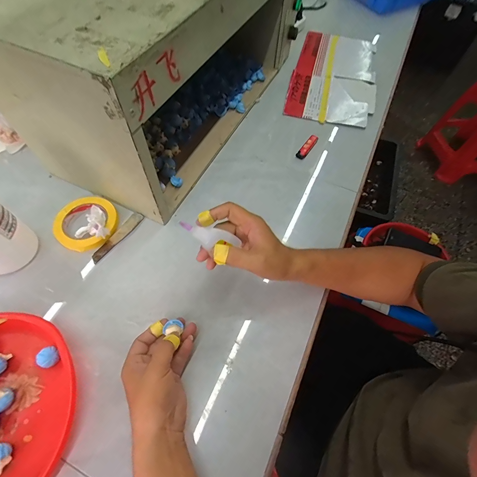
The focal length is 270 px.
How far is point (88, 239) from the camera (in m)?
0.503
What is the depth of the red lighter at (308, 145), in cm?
63.0
